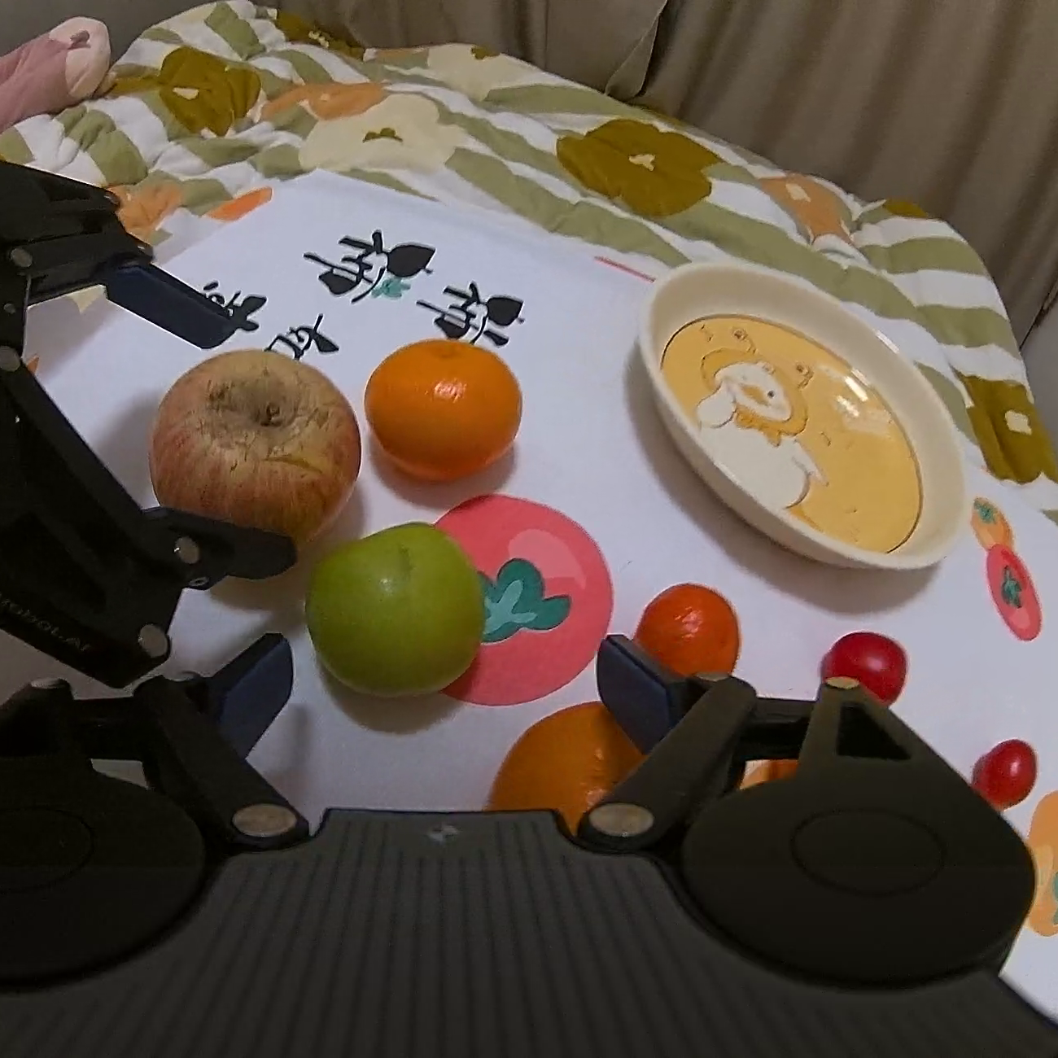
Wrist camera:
Width-wise, the orange comes in at 5.7 centimeters.
Between the reddish apple at (255, 444) and the orange at (444, 408), the distance is 7.1 centimeters.
The z-distance from the camera to the green apple at (395, 607) is 15.8 centimeters.
